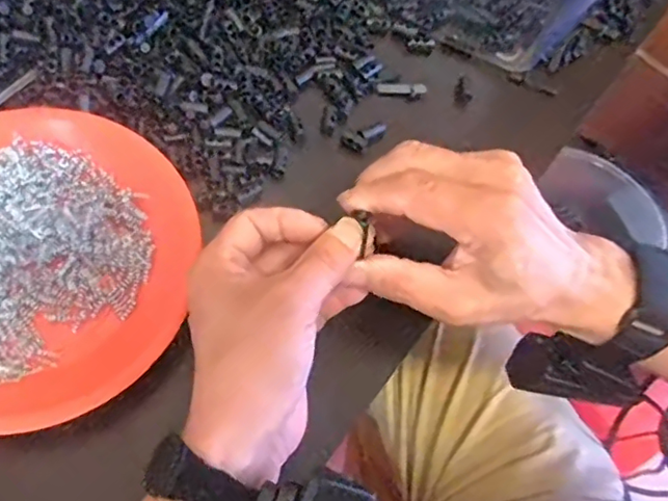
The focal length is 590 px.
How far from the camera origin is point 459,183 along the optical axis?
11.63 inches

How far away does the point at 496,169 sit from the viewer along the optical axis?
0.983 feet

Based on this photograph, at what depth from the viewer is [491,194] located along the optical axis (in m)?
0.289

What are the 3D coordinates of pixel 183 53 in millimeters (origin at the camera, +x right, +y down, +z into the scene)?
(-107, -138, 402)

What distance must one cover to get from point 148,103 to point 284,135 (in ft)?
0.310

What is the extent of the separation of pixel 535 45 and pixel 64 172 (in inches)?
13.98

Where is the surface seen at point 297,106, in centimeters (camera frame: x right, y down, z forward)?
(-2.8, -10.0, 41.3)

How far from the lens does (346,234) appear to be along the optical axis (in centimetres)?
30.2

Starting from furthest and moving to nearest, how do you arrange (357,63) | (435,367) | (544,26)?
(435,367) → (544,26) → (357,63)

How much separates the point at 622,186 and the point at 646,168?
0.124 meters

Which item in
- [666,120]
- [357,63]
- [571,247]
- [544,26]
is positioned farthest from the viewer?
[666,120]

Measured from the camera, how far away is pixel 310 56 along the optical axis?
1.422ft

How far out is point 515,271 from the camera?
30.0cm

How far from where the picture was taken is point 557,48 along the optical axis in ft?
1.564

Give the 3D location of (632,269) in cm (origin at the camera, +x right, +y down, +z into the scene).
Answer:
(15.2, 1.0, 33.8)

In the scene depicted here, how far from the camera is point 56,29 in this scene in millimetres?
373

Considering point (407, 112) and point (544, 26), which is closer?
point (407, 112)

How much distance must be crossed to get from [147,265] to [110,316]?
3.7 centimetres

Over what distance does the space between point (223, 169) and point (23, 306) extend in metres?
0.149

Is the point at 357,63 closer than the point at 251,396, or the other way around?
the point at 251,396

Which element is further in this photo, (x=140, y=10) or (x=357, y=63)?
(x=357, y=63)

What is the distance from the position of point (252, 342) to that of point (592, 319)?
0.601ft

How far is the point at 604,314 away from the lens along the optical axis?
33.1 centimetres
